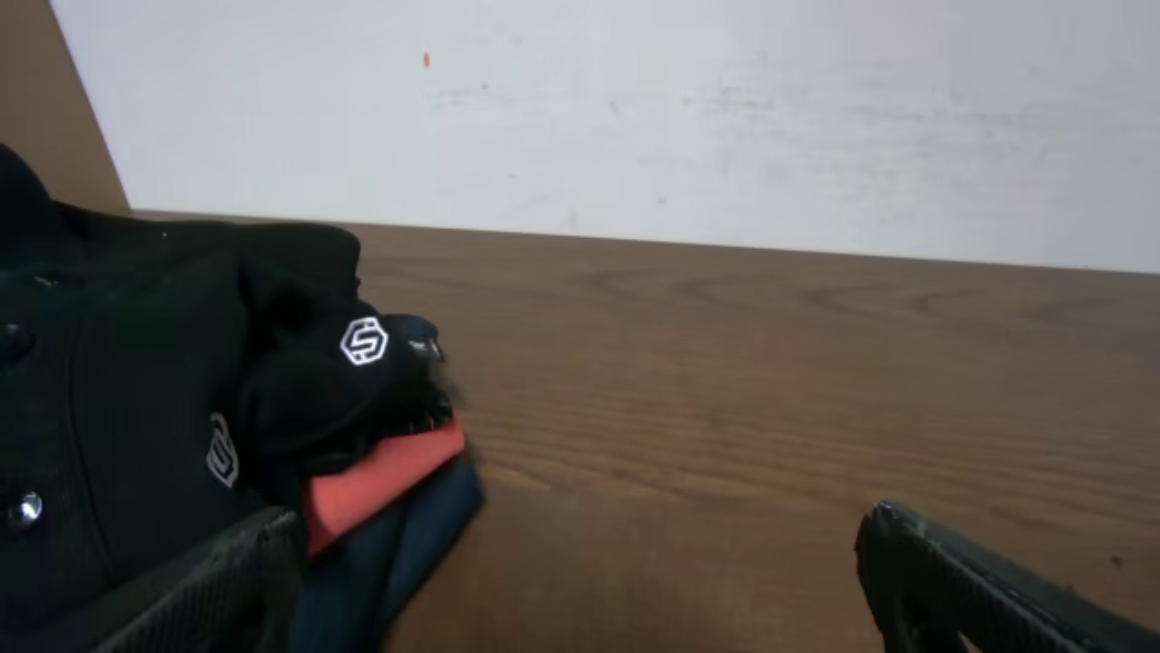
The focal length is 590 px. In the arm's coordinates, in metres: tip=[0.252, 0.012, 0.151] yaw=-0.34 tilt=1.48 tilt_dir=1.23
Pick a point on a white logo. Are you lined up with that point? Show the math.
White logo: at (365, 341)
Spot straight below the gripper: below the picture
Gap right in the picture ≈ -0.083 m
Gap up in the picture ≈ 0.131 m
Picture right, in the arm's axes = (cos(yaw), sin(yaw)) = (cos(-0.34), sin(-0.34)) = (0.943, -0.333)
Picture up, in the arm's axes = (-sin(yaw), cos(yaw)) = (0.333, 0.943)
Move = gap right * picture right + gap up * picture up = -0.083 * (0.943, -0.333) + 0.131 * (0.333, 0.943) = (-0.035, 0.151) m
New position = tip + move = (0.252, 0.012) + (-0.035, 0.151) = (0.217, 0.163) m
Length of the move = sqrt((-0.035)^2 + 0.151^2) = 0.155 m
Lined up (within 0.02 m)? 0.155 >= 0.02, so no
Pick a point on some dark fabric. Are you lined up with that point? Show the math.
Dark fabric: at (368, 574)
Spot straight below the gripper: below the picture
Gap right in the picture ≈ -0.076 m
Gap up in the picture ≈ 0.079 m
Picture right, in the arm's axes = (cos(yaw), sin(yaw)) = (cos(-0.34), sin(-0.34)) = (0.943, -0.333)
Picture up, in the arm's axes = (-sin(yaw), cos(yaw)) = (0.333, 0.943)
Move = gap right * picture right + gap up * picture up = -0.076 * (0.943, -0.333) + 0.079 * (0.333, 0.943) = (-0.045, 0.100) m
New position = tip + move = (0.252, 0.012) + (-0.045, 0.100) = (0.207, 0.112) m
Length of the move = sqrt((-0.045)^2 + 0.100^2) = 0.110 m
Lined up (within 0.02 m)? 0.110 >= 0.02, so no
